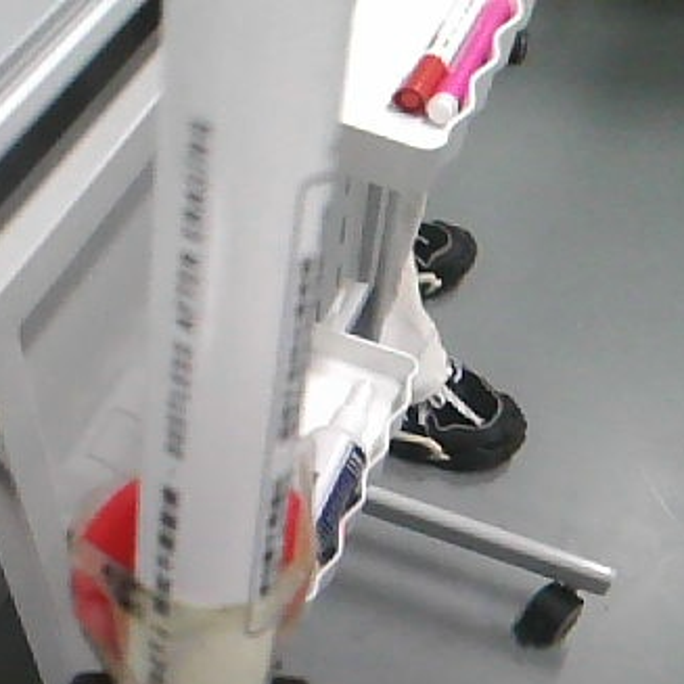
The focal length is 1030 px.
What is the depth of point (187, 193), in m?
0.074
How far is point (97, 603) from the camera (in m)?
0.101
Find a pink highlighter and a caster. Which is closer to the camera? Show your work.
Pink highlighter: at (482, 36), depth: about 51.0 cm
Caster: at (553, 611), depth: about 103.9 cm
Compare the depths: 51.0 < 103.9
Closer: pink highlighter
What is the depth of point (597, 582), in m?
1.004
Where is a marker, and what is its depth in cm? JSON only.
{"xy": [423, 82], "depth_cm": 48.4}
